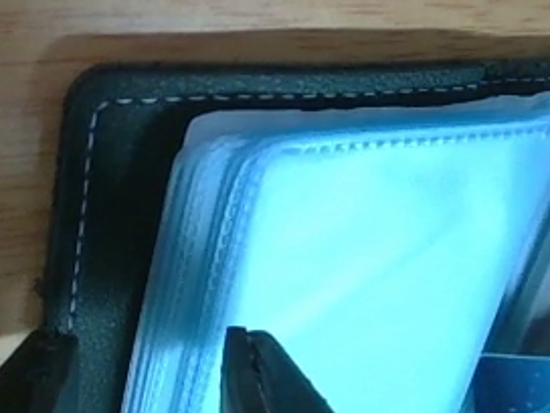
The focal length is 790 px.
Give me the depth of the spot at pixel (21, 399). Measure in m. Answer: About 0.075 m from the camera.
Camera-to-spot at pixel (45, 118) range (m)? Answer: The spot at pixel (45, 118) sits about 0.087 m away.
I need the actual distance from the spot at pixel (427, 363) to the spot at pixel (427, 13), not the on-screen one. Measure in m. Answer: Best guess: 0.057 m.
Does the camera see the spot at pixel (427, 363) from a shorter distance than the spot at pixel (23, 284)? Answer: nope
